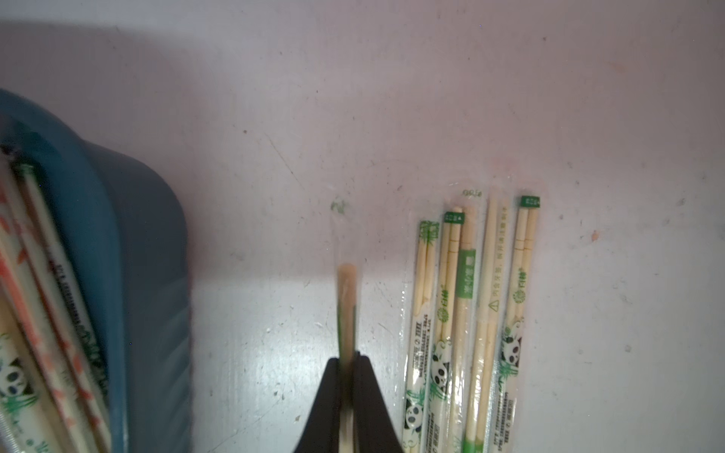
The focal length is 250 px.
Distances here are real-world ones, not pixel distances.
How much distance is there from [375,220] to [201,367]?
130 millimetres

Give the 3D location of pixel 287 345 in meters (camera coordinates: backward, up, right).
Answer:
(-0.153, -0.067, -0.038)

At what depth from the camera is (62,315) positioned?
125 mm

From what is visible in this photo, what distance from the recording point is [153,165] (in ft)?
0.457

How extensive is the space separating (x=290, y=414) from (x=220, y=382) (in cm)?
4.6

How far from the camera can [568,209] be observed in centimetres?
16.2

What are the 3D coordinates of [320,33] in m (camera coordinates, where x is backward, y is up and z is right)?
(-0.144, 0.102, -0.017)

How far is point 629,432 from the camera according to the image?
175 millimetres

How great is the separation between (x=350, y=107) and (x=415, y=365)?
0.153 m

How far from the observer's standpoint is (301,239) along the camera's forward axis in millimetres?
149

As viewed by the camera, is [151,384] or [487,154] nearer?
[151,384]

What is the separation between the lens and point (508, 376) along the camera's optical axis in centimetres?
16.4

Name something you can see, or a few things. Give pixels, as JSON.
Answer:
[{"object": "box wall", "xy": [138, 255]}]

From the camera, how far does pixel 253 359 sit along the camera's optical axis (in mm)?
151

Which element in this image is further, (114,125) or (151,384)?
(114,125)

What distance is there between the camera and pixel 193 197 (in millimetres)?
142

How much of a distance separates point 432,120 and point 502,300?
113 millimetres
